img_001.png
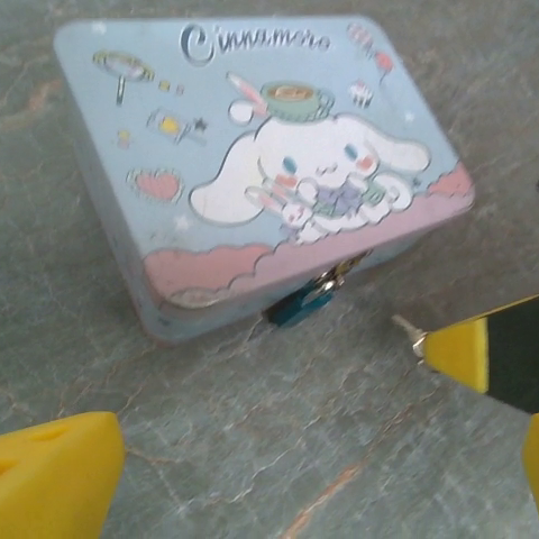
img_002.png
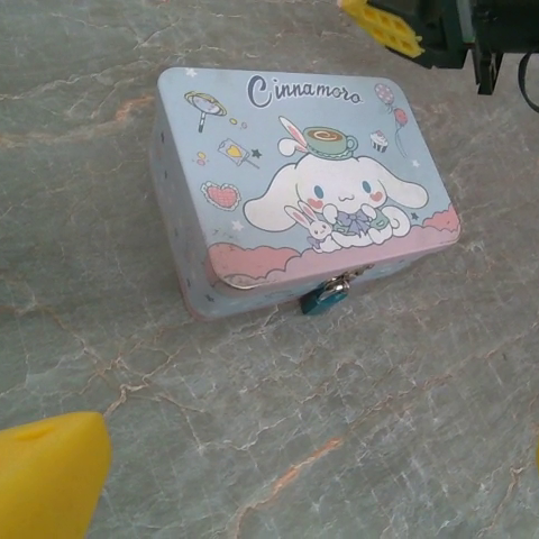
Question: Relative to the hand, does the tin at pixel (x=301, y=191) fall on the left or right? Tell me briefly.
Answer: Should be left.

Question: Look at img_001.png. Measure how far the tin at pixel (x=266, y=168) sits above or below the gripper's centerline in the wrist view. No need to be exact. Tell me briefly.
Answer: 3 centimetres up.

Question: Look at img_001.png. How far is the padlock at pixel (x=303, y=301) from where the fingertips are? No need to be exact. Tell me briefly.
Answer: 13 centimetres from the fingertips.

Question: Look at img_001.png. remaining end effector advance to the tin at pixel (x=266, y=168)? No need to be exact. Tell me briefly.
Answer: Roughly 12 centimetres ahead of the tips.

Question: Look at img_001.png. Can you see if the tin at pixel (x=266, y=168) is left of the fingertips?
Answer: Yes.

